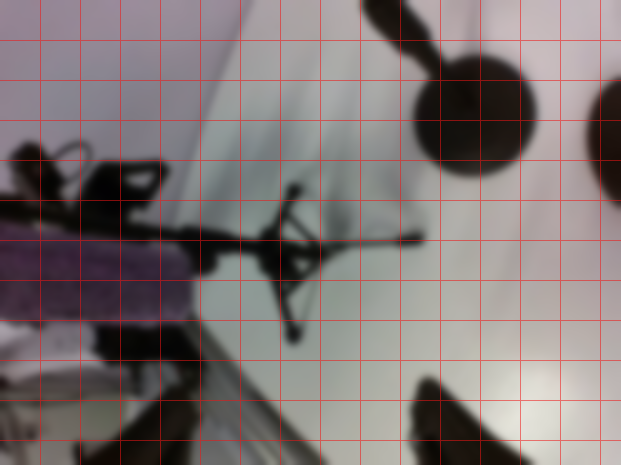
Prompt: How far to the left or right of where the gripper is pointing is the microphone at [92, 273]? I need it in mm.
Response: Left 85 millimeters.

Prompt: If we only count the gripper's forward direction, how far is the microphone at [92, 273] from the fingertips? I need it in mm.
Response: 38 millimeters.

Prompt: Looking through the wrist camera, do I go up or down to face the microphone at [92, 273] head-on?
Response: Up.

